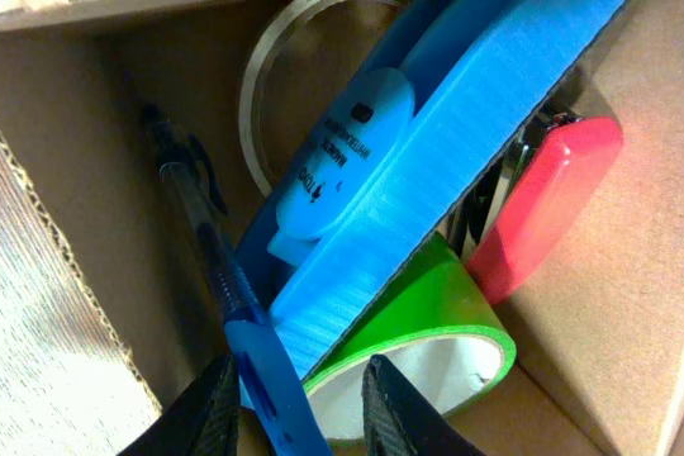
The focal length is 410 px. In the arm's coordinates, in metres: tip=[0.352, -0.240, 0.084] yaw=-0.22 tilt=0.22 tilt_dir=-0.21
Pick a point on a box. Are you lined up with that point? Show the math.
Box: at (57, 62)
Spot straight below the gripper: (303, 374)
Gap right in the image ≈ -0.046 m
Gap up in the image ≈ 0.065 m
Image right, in the arm's axes = (cos(yaw), sin(yaw)) = (cos(-0.22), sin(-0.22)) = (0.976, -0.218)
Image up, in the arm's axes = (-sin(yaw), cos(yaw)) = (0.218, 0.976)
Move = gap right · image right + gap up · image up = -0.046 · (0.976, -0.218) + 0.065 · (0.218, 0.976) = (-0.031, 0.073) m
New position = tip + move = (0.352, -0.240) + (-0.031, 0.073) = (0.321, -0.167) m
Length of the move = √((-0.031)² + 0.073²) = 0.079 m
Lined up (within 0.02 m)? 0.079 ≥ 0.02, so no
